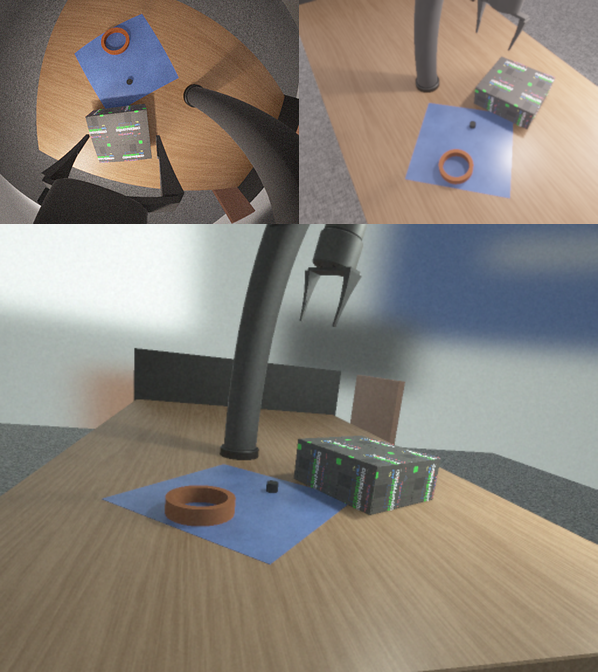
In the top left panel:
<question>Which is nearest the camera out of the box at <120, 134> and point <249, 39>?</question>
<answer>box at <120, 134></answer>
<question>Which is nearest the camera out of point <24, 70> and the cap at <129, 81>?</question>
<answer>cap at <129, 81></answer>
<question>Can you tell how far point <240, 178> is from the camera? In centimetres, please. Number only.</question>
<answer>68.6</answer>
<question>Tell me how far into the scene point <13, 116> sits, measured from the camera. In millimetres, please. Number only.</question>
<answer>1123</answer>
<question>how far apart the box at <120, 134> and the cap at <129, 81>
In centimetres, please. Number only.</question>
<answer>17.4</answer>
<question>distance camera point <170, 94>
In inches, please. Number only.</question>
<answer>17.2</answer>
